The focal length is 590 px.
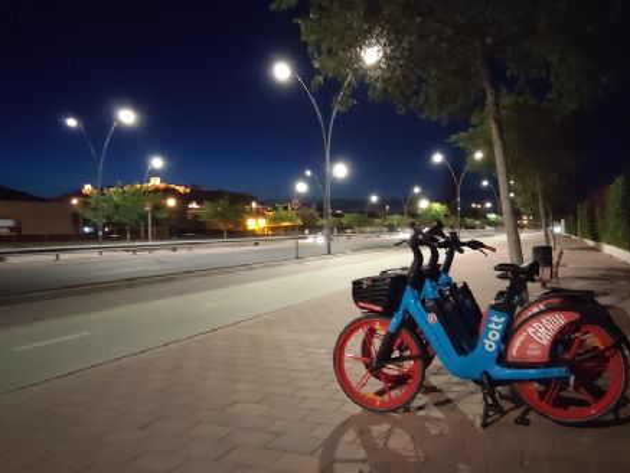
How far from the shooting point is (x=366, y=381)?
512cm

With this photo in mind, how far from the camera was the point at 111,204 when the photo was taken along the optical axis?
55204 millimetres

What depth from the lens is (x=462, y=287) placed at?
504cm

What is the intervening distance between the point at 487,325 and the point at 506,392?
1.03 meters

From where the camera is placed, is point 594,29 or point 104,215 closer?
point 594,29

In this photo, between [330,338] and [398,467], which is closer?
[398,467]

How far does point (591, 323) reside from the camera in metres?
4.29

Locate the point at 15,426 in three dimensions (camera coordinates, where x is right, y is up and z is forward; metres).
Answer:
(-2.52, -1.60, 4.92)

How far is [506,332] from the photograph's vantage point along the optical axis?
4511 mm

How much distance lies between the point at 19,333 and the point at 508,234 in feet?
27.5

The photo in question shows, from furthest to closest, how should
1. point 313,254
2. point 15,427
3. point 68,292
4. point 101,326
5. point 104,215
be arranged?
1. point 104,215
2. point 313,254
3. point 68,292
4. point 101,326
5. point 15,427

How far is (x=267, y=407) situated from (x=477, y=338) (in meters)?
1.90

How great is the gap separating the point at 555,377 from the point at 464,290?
39.1 inches

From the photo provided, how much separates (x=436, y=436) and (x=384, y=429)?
1.36 ft

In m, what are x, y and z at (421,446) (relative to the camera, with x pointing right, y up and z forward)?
(0.74, -1.47, 4.16)

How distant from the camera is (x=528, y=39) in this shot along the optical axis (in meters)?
10.2

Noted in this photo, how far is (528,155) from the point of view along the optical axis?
20621mm

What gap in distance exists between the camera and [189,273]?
19.6 m

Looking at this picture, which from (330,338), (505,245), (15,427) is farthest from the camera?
(505,245)

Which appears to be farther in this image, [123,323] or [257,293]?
[257,293]

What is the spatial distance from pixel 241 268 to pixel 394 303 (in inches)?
701

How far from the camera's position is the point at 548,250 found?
14.0 meters

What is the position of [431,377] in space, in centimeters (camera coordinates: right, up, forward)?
(117, -141, 596)
